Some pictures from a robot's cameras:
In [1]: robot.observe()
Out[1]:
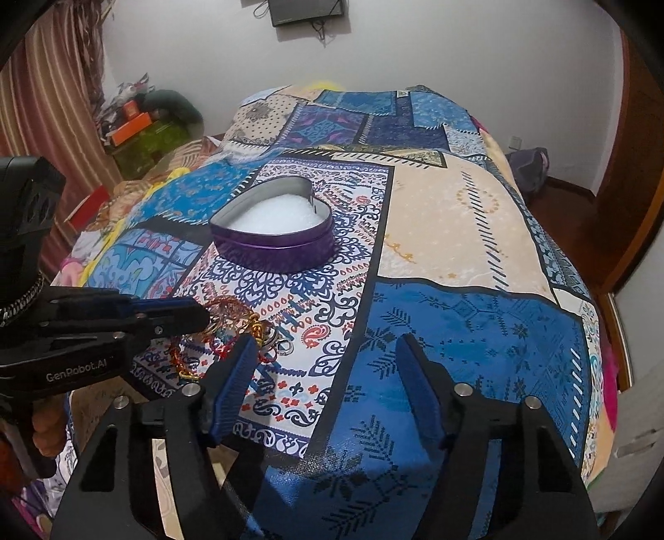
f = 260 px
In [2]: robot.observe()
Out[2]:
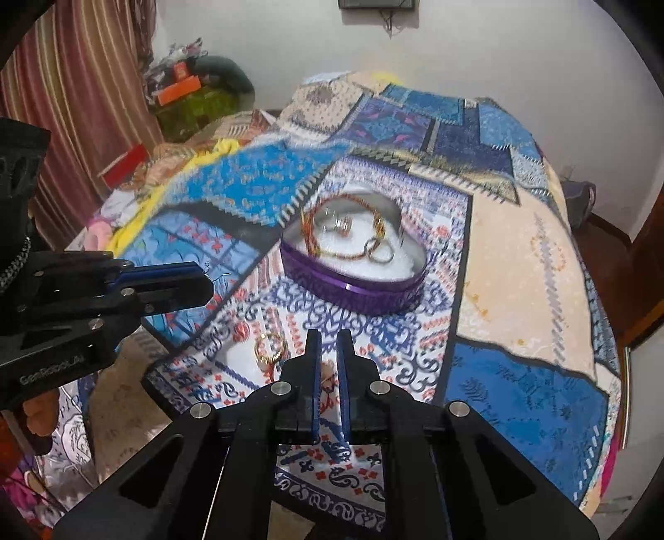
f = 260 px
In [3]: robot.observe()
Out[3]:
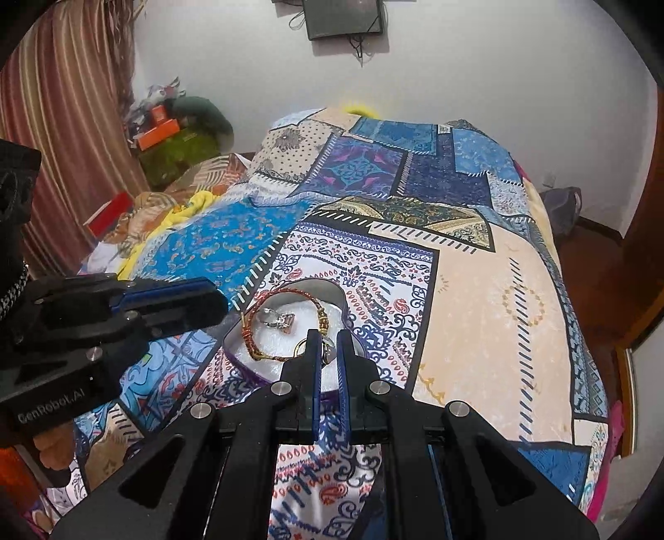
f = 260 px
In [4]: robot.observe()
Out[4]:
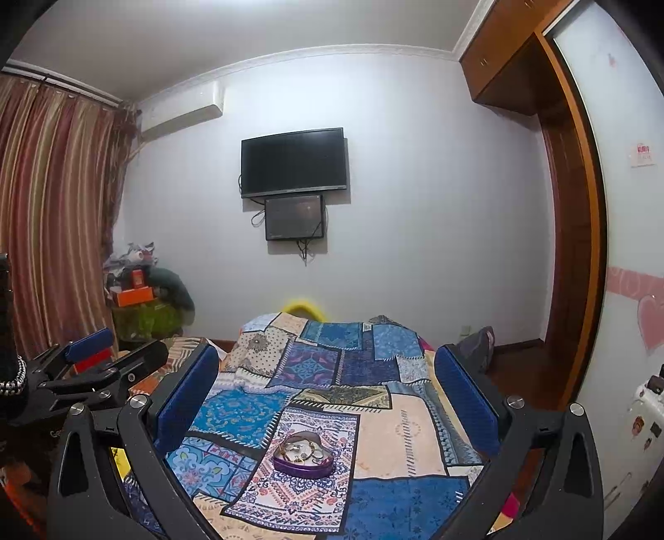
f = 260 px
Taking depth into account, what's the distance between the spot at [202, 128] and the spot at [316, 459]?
2248 millimeters

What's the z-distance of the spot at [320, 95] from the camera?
1561 millimeters

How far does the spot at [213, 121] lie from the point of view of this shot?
1670 millimeters

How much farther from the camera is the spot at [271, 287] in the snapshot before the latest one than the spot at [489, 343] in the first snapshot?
134 millimeters

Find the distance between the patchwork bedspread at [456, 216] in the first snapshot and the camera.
231 millimeters

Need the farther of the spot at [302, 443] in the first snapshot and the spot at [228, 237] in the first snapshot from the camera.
The spot at [228, 237] in the first snapshot

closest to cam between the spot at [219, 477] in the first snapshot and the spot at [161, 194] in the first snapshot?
The spot at [219, 477] in the first snapshot

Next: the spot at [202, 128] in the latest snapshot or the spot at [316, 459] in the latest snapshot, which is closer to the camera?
The spot at [316, 459] in the latest snapshot

